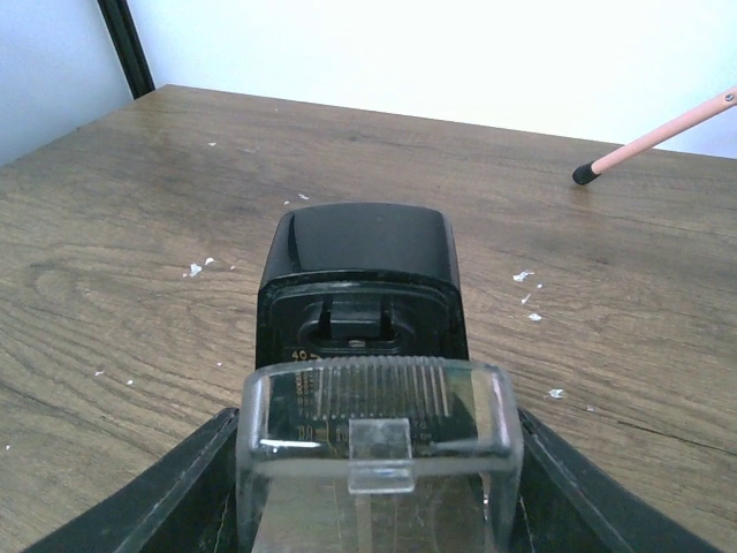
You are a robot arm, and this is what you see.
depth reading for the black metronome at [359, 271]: 0.08 meters
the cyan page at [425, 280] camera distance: cyan page not found
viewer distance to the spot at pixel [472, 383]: 0.08 meters
